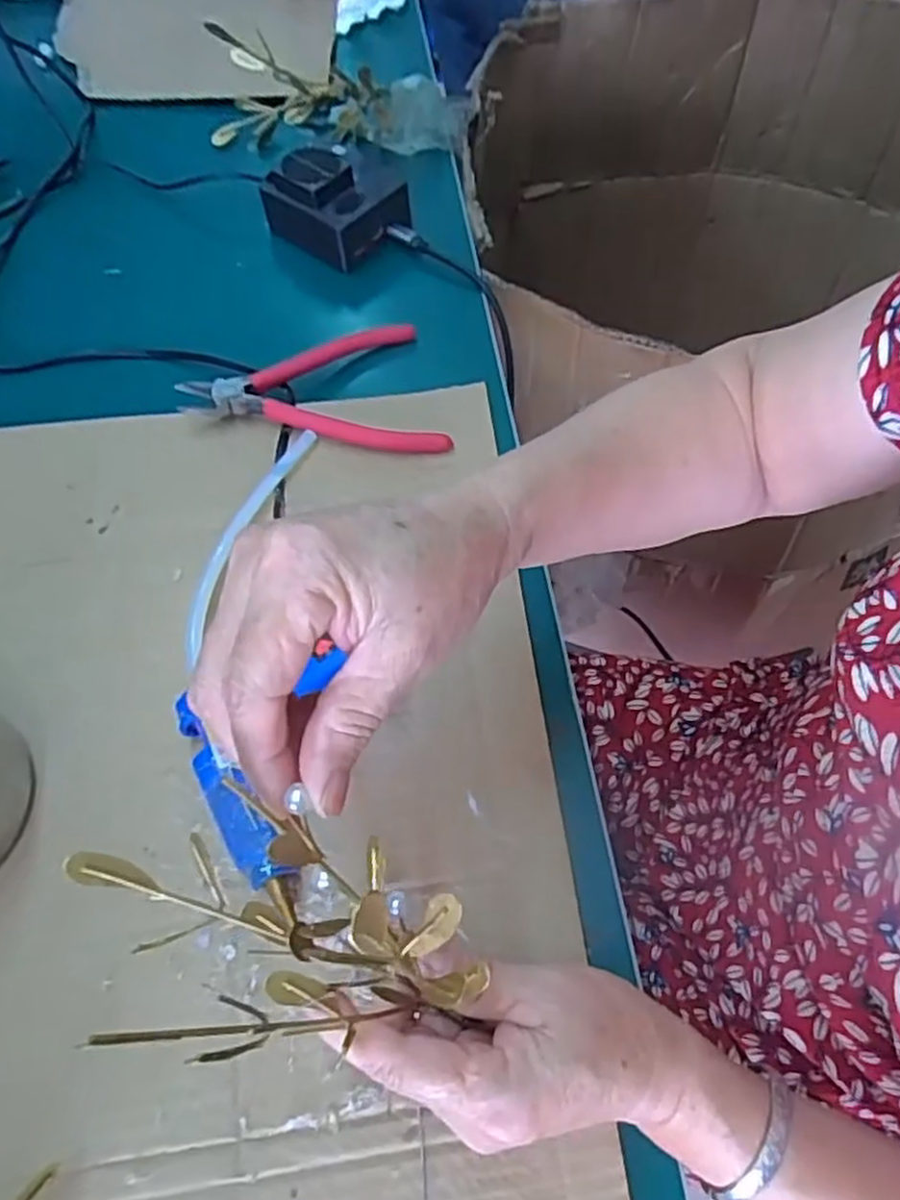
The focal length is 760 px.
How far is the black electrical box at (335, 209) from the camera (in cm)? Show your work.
Edges: (263, 209), (410, 209)
Actual span: about 10.3 cm
Span in pixels = 410 - 263 = 147 px
Depth = focal length * actual span / span in pixels = 760 * 10.3 / 147 = 53.3 cm
